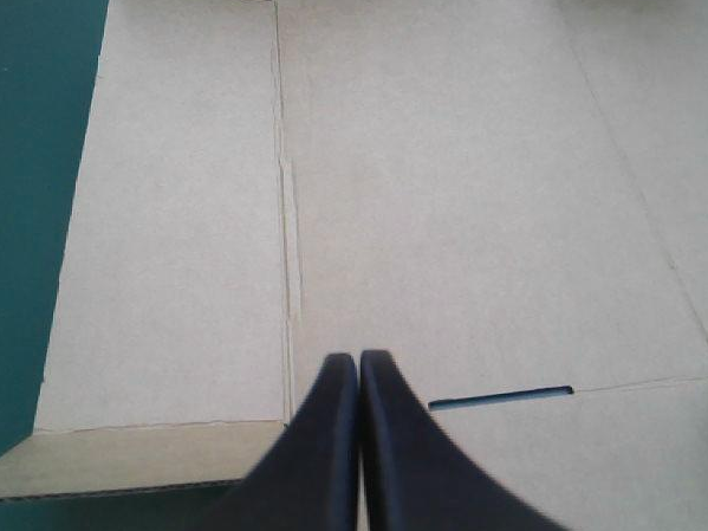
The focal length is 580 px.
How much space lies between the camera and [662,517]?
21.8 centimetres

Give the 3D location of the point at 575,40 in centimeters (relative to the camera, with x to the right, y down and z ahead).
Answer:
(12.6, -12.9, 33.3)

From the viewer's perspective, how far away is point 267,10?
14.09 inches

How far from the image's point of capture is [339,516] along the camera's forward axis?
66 mm

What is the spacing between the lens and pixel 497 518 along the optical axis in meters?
0.065

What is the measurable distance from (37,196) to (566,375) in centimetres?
27.0

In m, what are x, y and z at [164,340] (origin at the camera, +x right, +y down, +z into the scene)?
(-0.083, 0.033, 0.260)

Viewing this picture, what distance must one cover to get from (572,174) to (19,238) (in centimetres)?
27.6

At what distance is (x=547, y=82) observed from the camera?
1.050 ft

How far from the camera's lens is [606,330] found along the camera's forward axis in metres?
0.253

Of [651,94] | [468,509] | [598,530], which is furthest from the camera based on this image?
[651,94]

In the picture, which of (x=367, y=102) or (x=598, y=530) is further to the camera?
(x=367, y=102)

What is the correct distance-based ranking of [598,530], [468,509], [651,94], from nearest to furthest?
1. [468,509]
2. [598,530]
3. [651,94]

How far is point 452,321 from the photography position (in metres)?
0.258

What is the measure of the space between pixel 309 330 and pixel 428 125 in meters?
0.129

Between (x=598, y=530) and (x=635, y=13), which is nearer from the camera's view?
(x=598, y=530)

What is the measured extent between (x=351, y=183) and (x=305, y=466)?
227mm

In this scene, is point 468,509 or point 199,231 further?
point 199,231

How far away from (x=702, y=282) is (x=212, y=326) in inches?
8.56

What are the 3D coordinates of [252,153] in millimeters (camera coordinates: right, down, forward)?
(-54, -60, 307)

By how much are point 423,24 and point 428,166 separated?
10.6cm

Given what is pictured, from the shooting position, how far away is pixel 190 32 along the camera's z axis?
0.352 m

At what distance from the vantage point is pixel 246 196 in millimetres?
294
